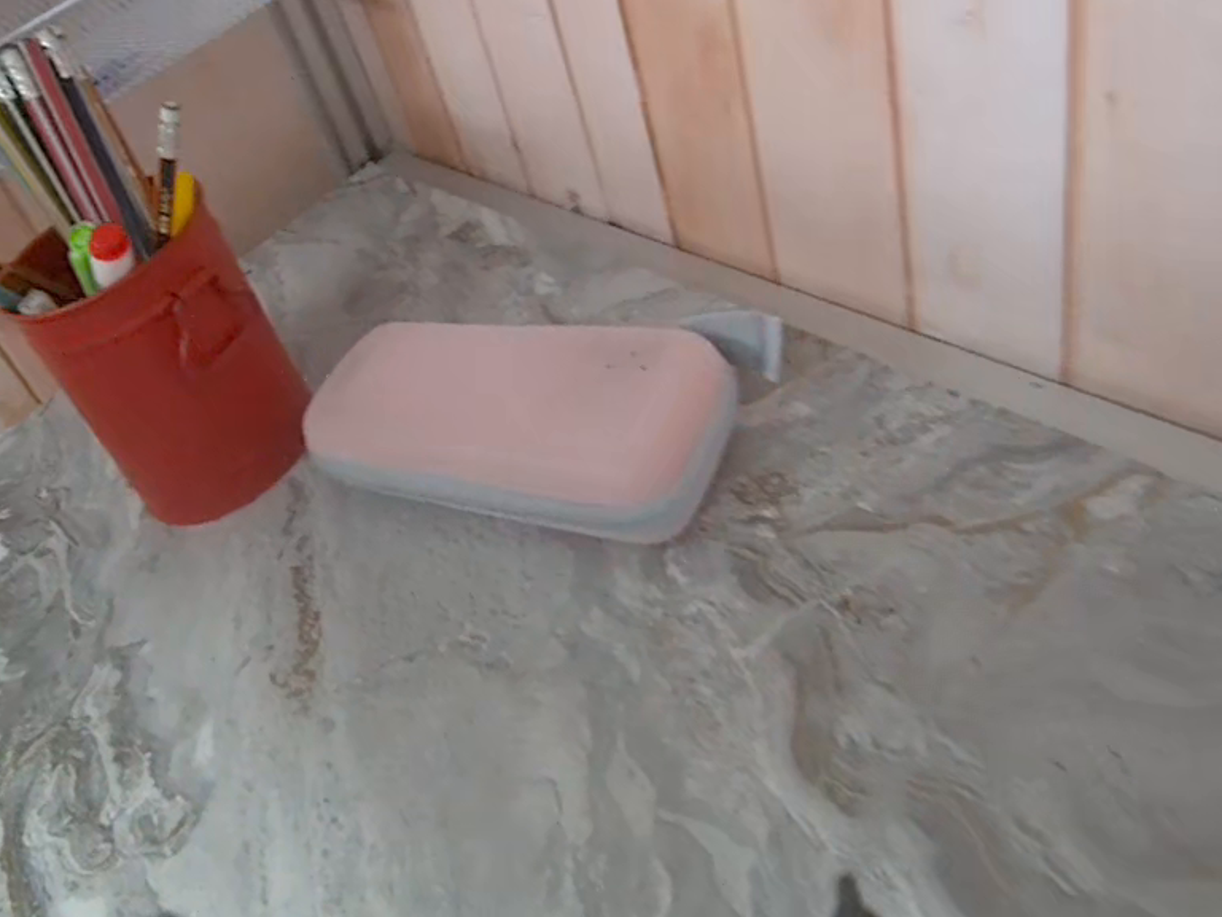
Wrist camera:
**Question:** How wide is the pink case near column 562, row 425 from the gripper's point of view, in centimetres?
**Answer:** 7.2 centimeters

